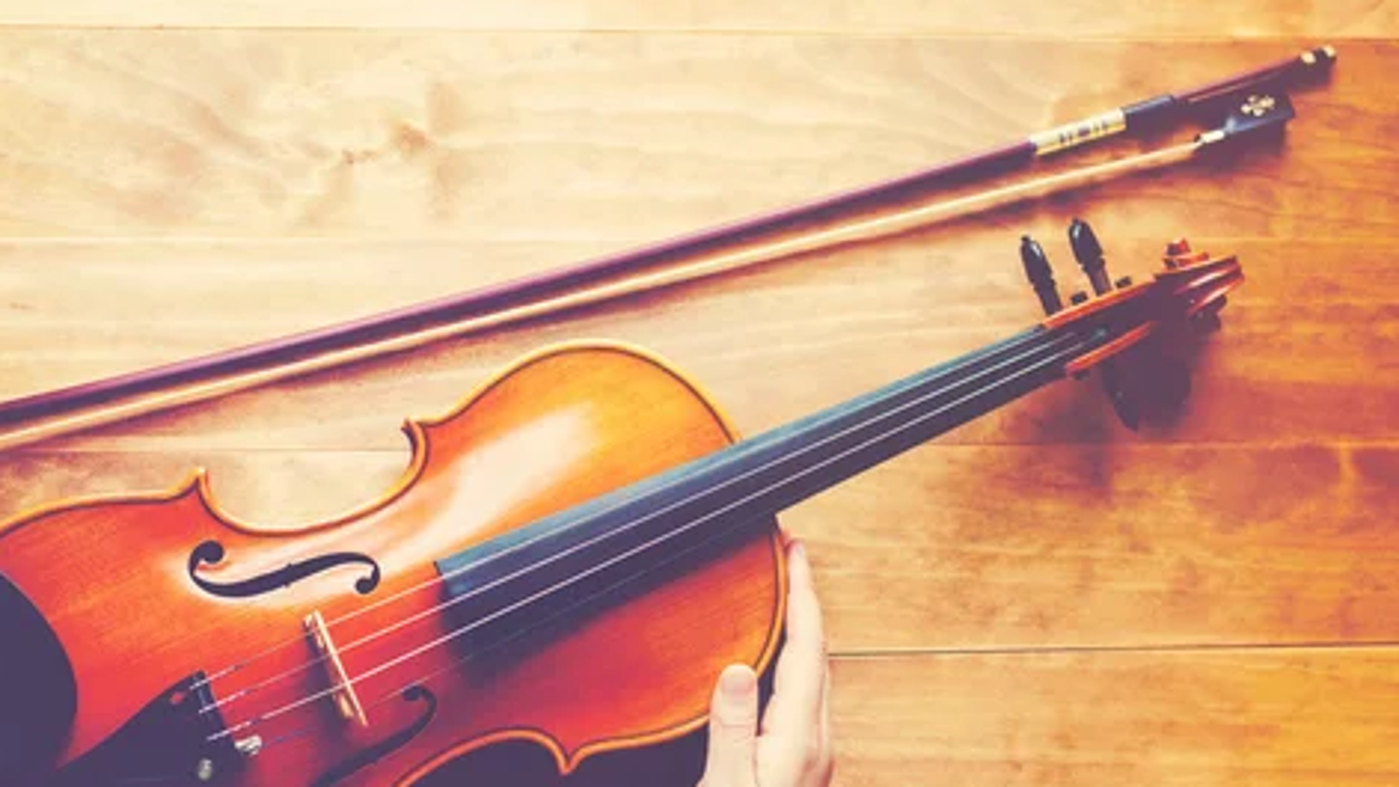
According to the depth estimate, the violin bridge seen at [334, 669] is 33.6 inches from the camera.
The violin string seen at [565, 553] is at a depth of 34.3 inches.
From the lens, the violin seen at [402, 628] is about 34.0 inches away.
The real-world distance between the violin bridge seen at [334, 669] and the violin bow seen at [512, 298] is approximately 8.1 inches.
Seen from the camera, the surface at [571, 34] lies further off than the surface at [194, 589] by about 5.3 inches.
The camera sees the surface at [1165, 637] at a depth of 39.4 inches.
